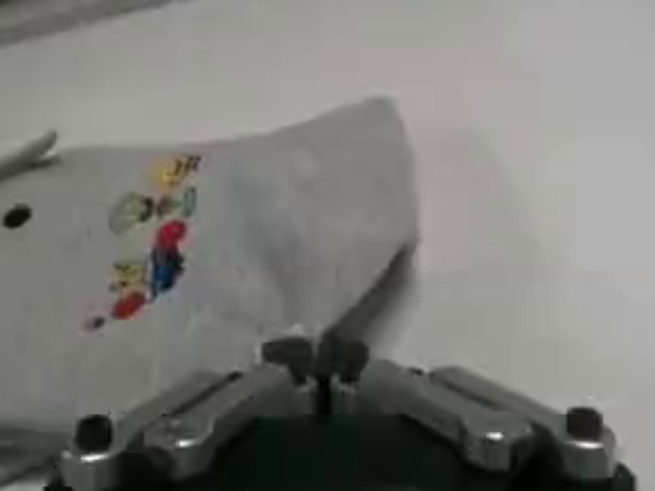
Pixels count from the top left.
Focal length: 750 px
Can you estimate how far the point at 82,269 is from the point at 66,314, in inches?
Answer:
1.2 inches
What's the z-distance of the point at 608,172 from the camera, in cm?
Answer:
28.9 centimeters
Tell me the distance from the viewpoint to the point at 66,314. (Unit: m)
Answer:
0.314 meters
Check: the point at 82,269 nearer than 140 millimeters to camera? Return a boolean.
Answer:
False
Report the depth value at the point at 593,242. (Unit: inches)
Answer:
10.3 inches
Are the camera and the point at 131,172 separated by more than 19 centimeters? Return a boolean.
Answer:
True
